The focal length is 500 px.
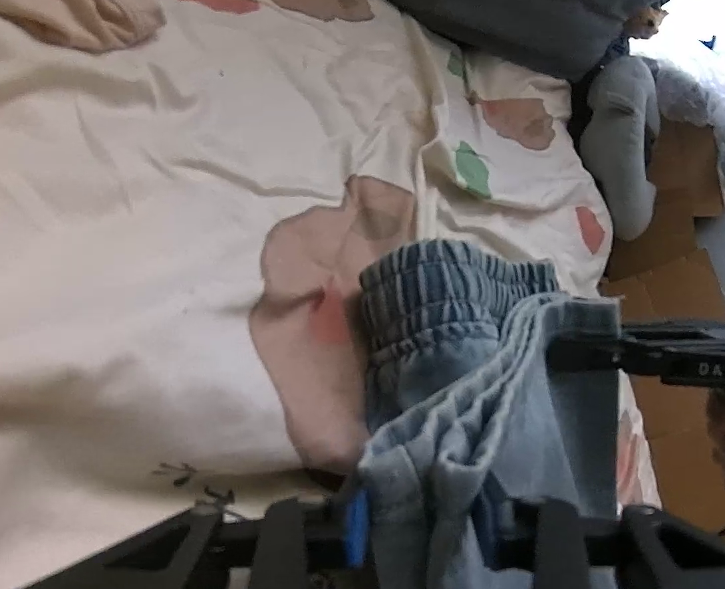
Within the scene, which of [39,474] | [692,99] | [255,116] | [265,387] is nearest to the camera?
[39,474]

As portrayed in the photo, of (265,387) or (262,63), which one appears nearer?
(265,387)

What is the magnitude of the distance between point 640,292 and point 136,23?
0.856m

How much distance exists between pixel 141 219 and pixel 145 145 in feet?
0.112

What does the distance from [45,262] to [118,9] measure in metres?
0.113

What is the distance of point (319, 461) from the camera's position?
0.514ft

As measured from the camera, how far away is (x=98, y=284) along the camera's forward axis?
0.125 meters

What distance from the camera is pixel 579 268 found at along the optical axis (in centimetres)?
54.9

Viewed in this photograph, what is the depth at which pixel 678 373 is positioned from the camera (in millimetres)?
184

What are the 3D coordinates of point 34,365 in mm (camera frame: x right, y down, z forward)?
(-73, 13, 90)

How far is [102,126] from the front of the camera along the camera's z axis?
14.9cm

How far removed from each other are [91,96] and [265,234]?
0.293 ft

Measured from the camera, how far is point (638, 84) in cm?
57.4

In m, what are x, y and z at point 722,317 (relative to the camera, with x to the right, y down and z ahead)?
(0.608, 0.024, 0.678)

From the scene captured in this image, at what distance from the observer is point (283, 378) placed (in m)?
0.160

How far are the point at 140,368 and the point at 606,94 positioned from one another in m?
0.659

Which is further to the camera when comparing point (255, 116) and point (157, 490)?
point (255, 116)

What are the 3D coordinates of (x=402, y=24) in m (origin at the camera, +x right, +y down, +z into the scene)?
(0.032, -0.269, 0.436)

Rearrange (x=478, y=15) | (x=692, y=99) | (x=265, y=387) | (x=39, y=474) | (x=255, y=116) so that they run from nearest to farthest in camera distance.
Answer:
(x=39, y=474) < (x=265, y=387) < (x=255, y=116) < (x=478, y=15) < (x=692, y=99)

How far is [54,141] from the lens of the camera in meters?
0.132

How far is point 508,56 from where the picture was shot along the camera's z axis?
541 millimetres

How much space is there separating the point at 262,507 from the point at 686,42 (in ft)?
3.054

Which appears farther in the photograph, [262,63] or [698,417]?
[698,417]
